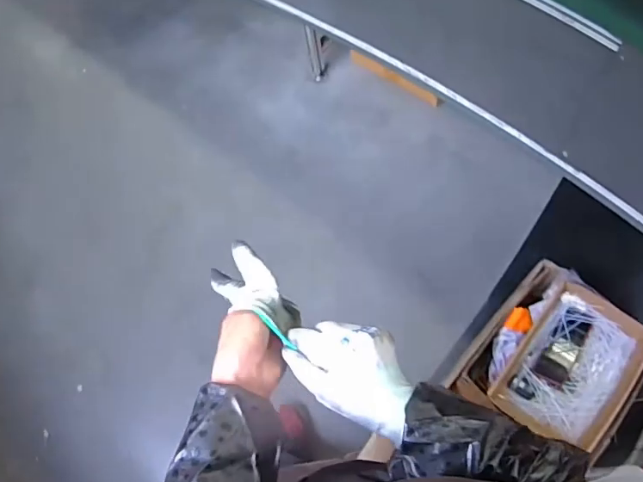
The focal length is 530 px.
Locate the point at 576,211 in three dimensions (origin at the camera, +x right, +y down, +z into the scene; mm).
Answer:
(792, -82, 1509)

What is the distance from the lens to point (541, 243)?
5.018 feet

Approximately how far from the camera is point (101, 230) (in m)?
1.61

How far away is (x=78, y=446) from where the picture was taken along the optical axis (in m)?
1.42

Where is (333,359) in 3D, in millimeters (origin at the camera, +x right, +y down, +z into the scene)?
(11, 104, 459)

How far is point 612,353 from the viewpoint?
3.296 ft

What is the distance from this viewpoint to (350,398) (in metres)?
0.46

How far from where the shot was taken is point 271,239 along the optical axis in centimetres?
152.3

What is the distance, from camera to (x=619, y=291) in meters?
1.57

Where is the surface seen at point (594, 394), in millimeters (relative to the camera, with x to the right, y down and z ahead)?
(573, 325, 976)

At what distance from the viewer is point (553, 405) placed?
1.00 meters

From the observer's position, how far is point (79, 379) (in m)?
1.48
